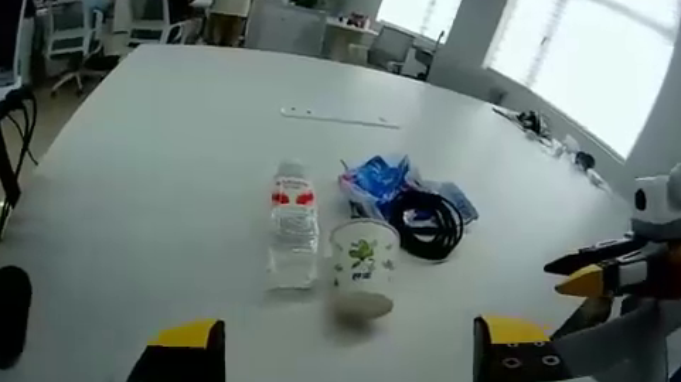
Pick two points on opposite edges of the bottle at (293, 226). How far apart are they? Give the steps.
Real span: about 4.9 cm
Endpoints: (271, 225), (319, 228)
Span in pixels = sqrt((319 - 271)^2 + (228 - 225)^2) = 48 px
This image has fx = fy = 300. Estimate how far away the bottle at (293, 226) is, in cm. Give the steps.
Depth = focal length * real span / span in pixels = 300 * 4.9 / 48 = 30.6 cm
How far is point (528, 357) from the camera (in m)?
0.064
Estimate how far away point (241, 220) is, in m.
0.333
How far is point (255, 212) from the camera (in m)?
0.350
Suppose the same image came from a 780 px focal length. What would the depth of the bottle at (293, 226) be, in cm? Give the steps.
Depth = focal length * real span / span in pixels = 780 * 4.9 / 48 = 79.6 cm
